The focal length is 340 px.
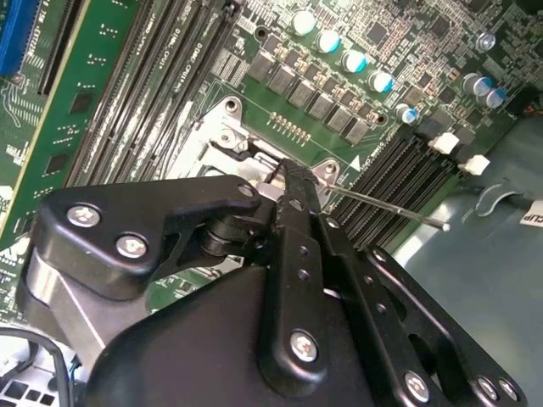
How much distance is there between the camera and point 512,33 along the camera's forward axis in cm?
14.1

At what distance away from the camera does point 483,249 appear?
5.90 inches

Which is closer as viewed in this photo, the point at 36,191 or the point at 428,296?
the point at 428,296

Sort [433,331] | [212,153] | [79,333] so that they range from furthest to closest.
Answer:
[212,153] > [433,331] > [79,333]

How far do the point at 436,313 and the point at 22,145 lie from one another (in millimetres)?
185

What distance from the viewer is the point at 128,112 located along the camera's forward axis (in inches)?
5.83

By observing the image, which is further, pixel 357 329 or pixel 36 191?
pixel 36 191

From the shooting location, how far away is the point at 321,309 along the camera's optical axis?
7.4 cm

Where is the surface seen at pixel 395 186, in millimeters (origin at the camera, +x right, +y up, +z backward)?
(64, 8, -171)

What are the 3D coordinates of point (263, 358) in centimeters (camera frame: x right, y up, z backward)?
(-0.1, -2.8, -6.0)

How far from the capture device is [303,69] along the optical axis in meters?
0.14

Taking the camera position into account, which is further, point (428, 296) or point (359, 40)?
point (359, 40)

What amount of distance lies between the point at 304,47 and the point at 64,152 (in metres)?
0.11

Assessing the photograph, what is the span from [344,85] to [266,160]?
0.05 metres

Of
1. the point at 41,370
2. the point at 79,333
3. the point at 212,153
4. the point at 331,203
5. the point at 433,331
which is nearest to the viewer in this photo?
the point at 79,333

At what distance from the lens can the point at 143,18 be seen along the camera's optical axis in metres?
0.13

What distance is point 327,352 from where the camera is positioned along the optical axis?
64 millimetres

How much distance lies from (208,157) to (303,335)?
0.353 ft

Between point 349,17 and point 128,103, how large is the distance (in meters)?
0.10

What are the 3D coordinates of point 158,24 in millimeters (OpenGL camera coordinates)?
(-44, 71, -133)

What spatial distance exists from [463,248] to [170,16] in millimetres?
165

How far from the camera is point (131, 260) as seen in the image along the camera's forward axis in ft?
0.21

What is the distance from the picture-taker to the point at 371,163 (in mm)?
166
